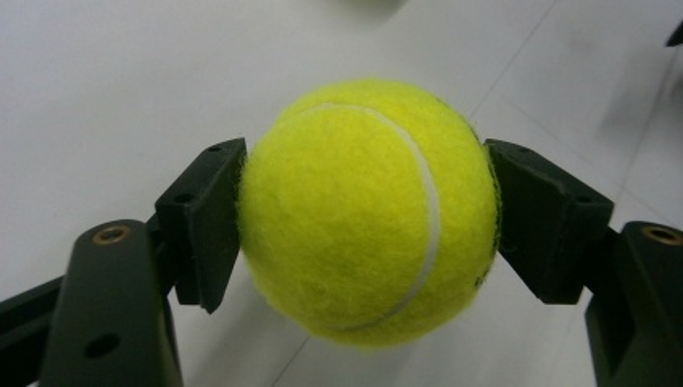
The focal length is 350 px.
[request] For my lab report, what is the width of the tennis ball? A rough figure will do.
[reply] 67 mm
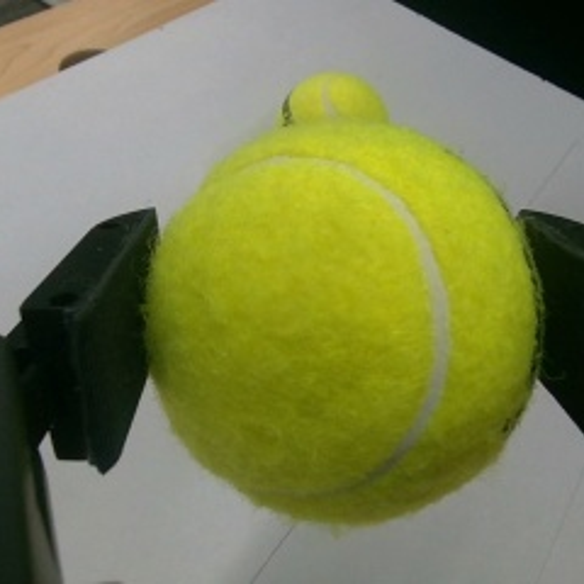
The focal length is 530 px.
[request] For my lab report, what is the width of the yellow tennis ball at 341,310? A rough figure will do.
[reply] 66 mm
